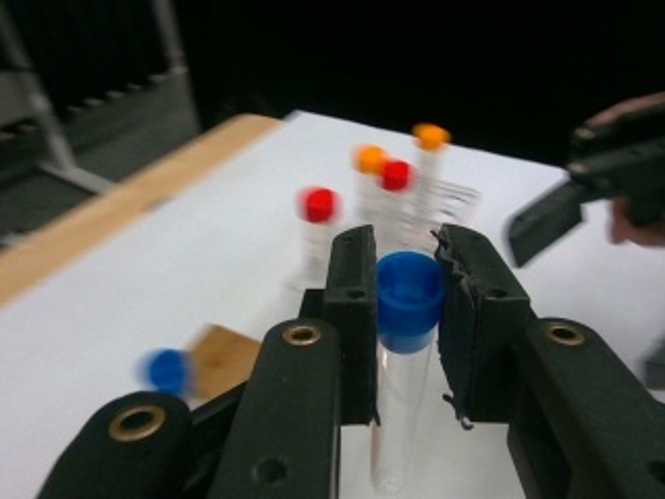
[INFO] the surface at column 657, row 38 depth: 0.685 meters.
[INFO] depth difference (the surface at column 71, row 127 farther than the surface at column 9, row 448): 1.839 meters.
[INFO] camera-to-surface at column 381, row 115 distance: 1.088 meters.
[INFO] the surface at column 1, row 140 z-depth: 1.992 meters.
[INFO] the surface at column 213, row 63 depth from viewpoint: 1.389 meters.
